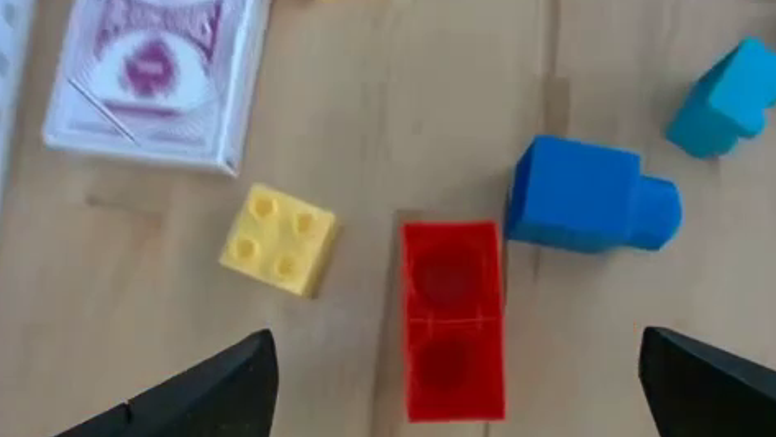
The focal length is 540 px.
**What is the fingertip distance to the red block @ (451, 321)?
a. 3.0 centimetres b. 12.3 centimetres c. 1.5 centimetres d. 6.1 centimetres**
d

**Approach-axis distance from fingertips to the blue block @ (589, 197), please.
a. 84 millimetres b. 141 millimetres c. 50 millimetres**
a

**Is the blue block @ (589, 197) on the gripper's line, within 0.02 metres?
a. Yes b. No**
b

